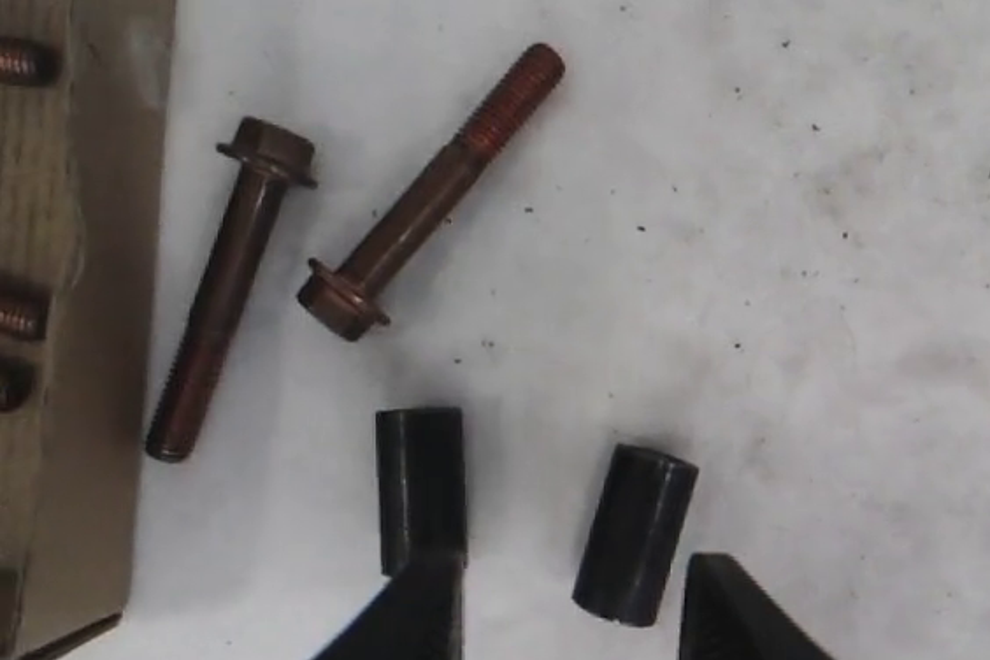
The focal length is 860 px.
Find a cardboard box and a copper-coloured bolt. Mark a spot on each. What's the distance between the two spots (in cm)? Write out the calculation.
Cardboard box: pixel (79, 139), depth ≈ 15.6 cm
Copper-coloured bolt: pixel (341, 297), depth ≈ 16.9 cm
Offset in the image plane ≈ 5.0 cm
Depth offset = 16.9 - 15.6 = 1.3 cm
Straight-line distance = √(offset in the image plane² + depth offset²) = √(5.0² + 1.3²) = 5.2 cm
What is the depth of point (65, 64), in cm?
15.3
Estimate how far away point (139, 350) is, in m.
0.18
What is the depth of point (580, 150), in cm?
18.2
